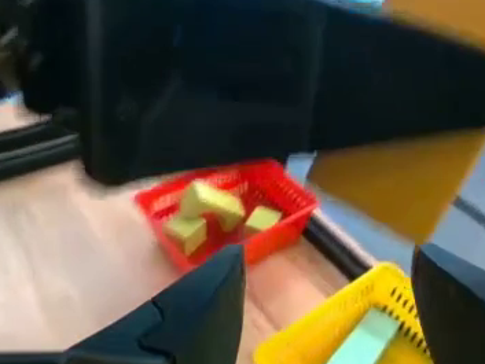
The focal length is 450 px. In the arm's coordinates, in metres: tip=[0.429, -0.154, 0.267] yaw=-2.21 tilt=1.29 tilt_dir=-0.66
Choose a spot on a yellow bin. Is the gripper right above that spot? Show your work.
Yellow bin: pixel (293, 355)
Going straight down, the gripper lands at: (334, 261)
Error right in the image ≈ 0.012 m (measured in the arm's xy plane; from this camera angle, the point appears left of the landing spot)
Error up in the image ≈ 0.130 m (measured in the arm's xy plane; from this camera angle, the point appears below the landing spot)
Image right, in the arm's axes = (cos(yaw), sin(yaw)) = (cos(-2.21), sin(-2.21)) = (-0.597, -0.803)
Image up, in the arm's axes = (-sin(yaw), cos(yaw)) = (0.803, -0.597)
Move = error right · image right + error up · image up = 0.012 · (-0.597, -0.803) + 0.130 · (0.803, -0.597) = (0.097, -0.087) m
Goal = tip + move = (0.429, -0.154) + (0.097, -0.087) = (0.526, -0.241) m
Length of the move = √(0.097² + (-0.087)²) = 0.130 m
Lined up (within 0.02 m)? 0.130 ≥ 0.02, so no
